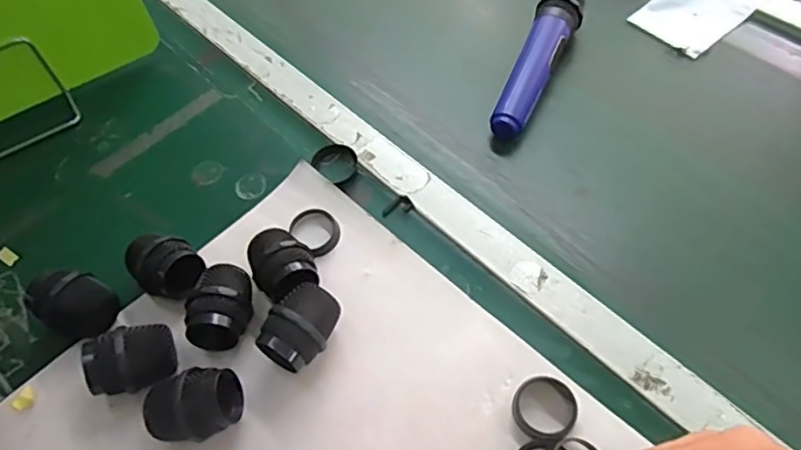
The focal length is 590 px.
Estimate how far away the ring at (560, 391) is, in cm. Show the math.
Edge pixels: (511, 407), (577, 407)
True size ~ 4.6 cm
Size in pixels = 577 - 511 = 66 px
Distance = focal length * true size / size in pixels = 590 * 4.6 / 66 = 41.1 cm
